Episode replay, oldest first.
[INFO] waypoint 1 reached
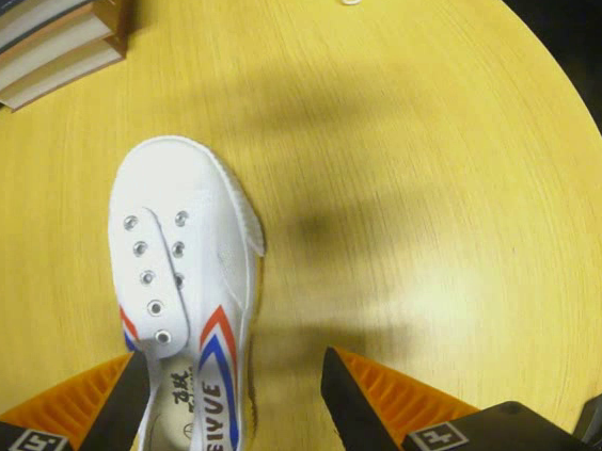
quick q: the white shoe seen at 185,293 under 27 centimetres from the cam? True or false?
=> true
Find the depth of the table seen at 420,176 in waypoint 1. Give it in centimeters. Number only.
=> 20.6
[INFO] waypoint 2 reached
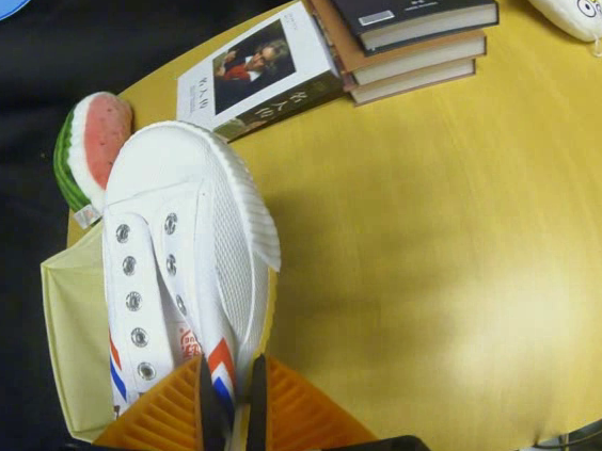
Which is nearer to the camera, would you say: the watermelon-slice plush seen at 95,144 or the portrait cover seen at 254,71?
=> portrait cover
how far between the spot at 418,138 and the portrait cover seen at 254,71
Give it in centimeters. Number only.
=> 23.8
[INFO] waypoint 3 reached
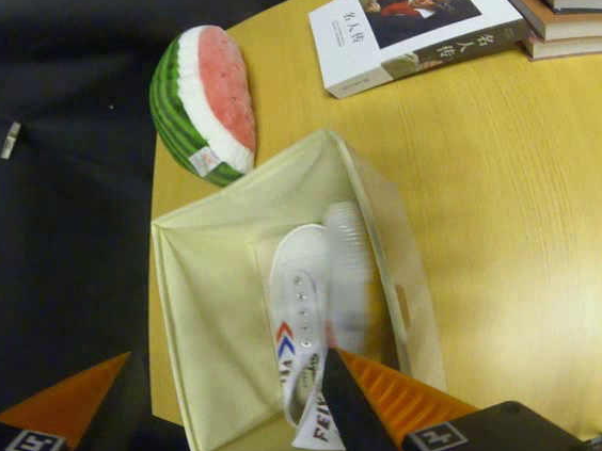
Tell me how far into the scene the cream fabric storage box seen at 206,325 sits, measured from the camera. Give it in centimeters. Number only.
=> 31.9
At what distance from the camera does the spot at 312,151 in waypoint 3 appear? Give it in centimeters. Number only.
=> 25.2
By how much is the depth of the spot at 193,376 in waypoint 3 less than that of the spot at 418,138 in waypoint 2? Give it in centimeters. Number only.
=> 10.7
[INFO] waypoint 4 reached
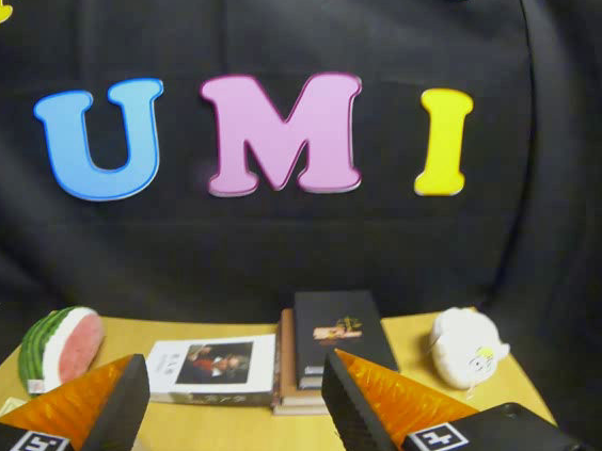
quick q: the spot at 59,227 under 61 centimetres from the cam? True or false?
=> false
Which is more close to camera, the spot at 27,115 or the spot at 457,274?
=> spot at 27,115
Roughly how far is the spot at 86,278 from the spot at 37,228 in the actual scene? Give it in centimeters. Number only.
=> 21.9
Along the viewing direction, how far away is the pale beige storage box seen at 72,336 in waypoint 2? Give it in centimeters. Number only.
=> 36.1
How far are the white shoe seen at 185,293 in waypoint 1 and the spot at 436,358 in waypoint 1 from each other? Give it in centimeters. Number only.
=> 14.9
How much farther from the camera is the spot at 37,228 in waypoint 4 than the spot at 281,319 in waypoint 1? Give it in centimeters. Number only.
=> 56.5
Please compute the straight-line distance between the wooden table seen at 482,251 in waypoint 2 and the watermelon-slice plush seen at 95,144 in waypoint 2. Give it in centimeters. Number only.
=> 58.8
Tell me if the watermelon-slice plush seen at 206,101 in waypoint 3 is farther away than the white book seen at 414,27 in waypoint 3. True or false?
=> true
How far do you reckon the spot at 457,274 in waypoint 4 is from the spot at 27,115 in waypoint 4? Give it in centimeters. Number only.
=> 134.2
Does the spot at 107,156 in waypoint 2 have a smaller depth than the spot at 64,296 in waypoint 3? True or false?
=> true
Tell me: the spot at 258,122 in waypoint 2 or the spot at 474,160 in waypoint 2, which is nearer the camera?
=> spot at 474,160 in waypoint 2
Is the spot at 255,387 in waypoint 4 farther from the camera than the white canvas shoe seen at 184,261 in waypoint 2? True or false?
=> true
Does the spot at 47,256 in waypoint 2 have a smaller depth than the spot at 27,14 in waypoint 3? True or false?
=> false
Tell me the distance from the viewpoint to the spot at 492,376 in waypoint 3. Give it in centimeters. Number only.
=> 29.2
